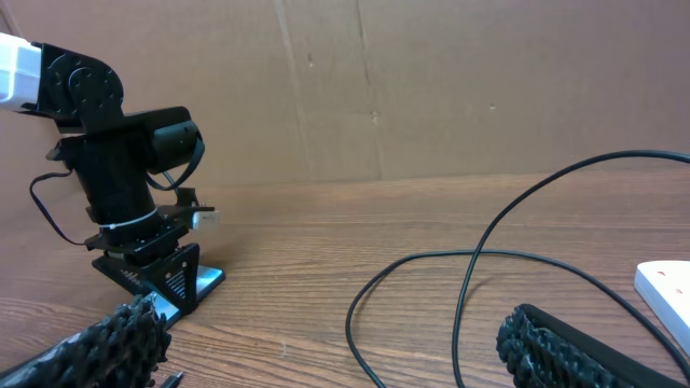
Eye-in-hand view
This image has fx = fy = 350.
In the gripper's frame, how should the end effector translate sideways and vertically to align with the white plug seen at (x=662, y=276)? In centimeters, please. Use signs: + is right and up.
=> (+26.7, -11.4)
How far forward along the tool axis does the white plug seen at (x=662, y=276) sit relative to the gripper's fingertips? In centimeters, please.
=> 16.5
